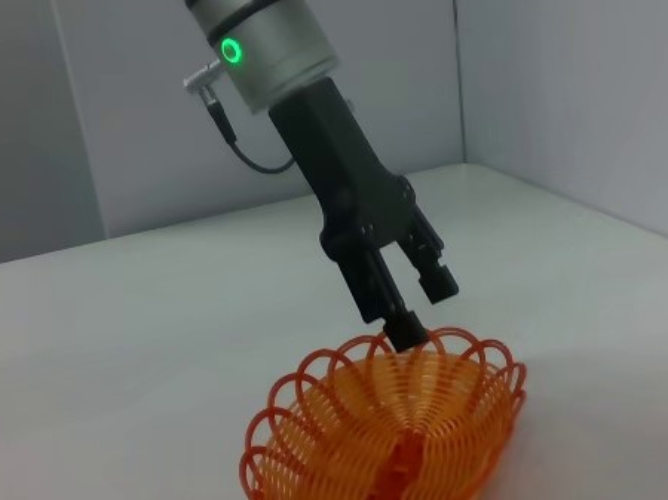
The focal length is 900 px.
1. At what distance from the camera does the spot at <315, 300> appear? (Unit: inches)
26.8 in.
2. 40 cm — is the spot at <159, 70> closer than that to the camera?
No.
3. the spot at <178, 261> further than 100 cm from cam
No.
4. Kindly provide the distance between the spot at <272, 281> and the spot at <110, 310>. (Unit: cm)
12.9 cm.
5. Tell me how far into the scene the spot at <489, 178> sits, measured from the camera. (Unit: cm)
92.6 cm.
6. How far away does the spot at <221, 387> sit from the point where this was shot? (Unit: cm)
56.8 cm.
